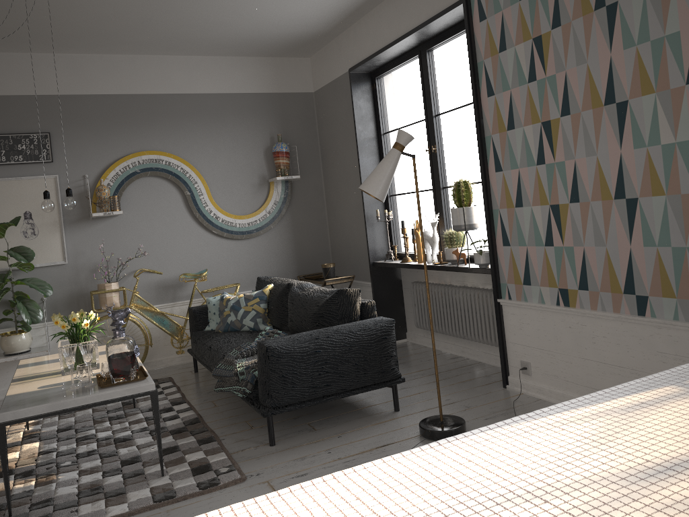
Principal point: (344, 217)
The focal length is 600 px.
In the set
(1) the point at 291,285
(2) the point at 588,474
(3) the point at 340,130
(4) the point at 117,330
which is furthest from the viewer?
(3) the point at 340,130

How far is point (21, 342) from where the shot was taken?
4.95 meters

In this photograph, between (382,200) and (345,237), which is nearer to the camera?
(382,200)

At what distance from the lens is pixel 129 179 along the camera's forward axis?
5604 millimetres

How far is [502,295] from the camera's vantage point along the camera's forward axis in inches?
156

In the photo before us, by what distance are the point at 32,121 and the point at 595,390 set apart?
16.3ft

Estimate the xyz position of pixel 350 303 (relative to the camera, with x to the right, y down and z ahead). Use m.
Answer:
(0.04, 0.56, 3.84)

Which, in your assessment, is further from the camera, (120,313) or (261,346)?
(261,346)

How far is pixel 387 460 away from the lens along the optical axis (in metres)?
1.15

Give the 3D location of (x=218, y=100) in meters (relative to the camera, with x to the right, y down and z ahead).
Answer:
(-1.28, -1.19, 6.03)

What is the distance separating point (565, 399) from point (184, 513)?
220cm

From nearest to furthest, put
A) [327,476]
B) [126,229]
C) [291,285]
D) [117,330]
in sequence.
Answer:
[327,476]
[117,330]
[291,285]
[126,229]

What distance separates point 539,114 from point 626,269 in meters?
1.03

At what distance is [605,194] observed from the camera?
10.3 feet

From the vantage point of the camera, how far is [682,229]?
9.07 ft

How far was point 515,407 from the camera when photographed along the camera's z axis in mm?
3587

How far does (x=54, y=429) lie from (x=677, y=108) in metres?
4.21

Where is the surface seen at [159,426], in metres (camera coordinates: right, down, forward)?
(-0.96, 1.08, 3.08)

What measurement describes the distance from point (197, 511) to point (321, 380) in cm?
100

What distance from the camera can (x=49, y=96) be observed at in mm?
5375

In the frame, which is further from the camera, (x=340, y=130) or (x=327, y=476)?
(x=340, y=130)

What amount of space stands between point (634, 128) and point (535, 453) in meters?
2.30

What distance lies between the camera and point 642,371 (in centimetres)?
303
